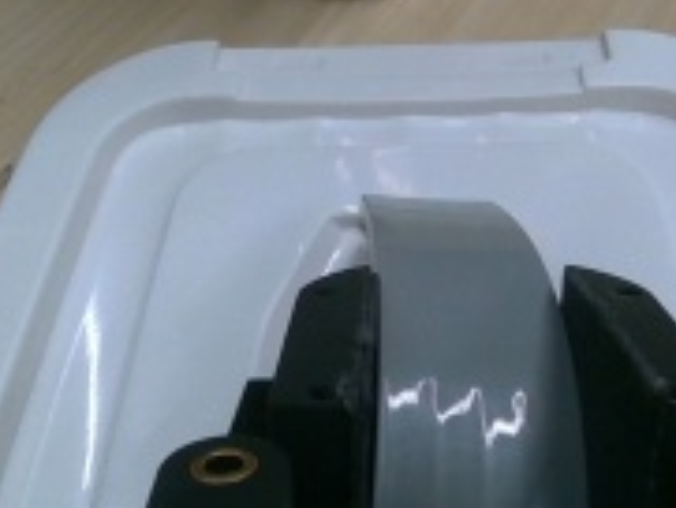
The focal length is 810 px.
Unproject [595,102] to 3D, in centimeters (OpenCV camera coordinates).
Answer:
(6.0, -3.5, 18.6)

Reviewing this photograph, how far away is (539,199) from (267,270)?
0.061m

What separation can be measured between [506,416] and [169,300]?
100 mm

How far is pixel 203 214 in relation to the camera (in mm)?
176

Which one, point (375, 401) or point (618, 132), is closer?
point (375, 401)

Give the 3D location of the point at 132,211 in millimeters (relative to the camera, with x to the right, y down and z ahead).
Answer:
(-45, -9, 186)

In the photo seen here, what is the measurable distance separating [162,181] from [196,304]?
0.039 metres

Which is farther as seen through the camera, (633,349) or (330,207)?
(330,207)

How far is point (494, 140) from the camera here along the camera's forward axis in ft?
0.620

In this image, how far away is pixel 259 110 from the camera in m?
0.195

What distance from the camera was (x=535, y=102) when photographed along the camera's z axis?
187 mm

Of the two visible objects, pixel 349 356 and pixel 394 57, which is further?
pixel 394 57

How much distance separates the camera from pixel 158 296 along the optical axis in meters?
0.168

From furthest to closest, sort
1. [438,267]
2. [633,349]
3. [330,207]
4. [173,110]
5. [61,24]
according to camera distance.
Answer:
[61,24]
[173,110]
[330,207]
[438,267]
[633,349]

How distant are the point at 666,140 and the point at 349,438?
140 mm

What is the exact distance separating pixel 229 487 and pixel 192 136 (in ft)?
0.466

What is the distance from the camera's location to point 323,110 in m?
0.194

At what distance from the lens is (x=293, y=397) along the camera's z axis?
0.241 ft

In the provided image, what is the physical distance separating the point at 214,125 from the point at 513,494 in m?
0.141

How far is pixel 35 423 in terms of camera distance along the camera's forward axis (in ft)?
0.512

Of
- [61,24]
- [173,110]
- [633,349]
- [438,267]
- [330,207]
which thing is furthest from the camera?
[61,24]

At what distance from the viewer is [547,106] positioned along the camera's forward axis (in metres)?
0.191

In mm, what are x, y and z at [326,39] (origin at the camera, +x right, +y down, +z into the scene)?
(-3, -62, 237)
